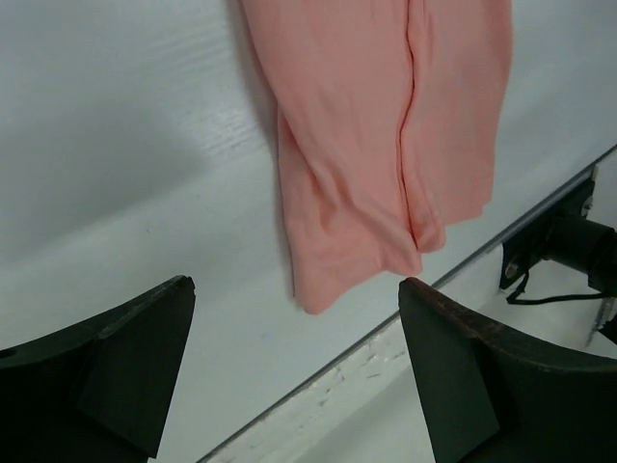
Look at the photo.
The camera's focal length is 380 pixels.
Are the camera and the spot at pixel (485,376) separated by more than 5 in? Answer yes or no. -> No.
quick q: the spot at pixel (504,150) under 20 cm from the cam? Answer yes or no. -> No.
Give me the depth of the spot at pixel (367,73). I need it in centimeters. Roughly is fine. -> 22 cm.
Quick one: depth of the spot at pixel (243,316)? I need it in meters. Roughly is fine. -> 0.26 m.
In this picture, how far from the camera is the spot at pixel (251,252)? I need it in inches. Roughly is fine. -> 9 in.
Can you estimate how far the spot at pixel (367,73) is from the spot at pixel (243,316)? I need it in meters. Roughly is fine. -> 0.17 m.
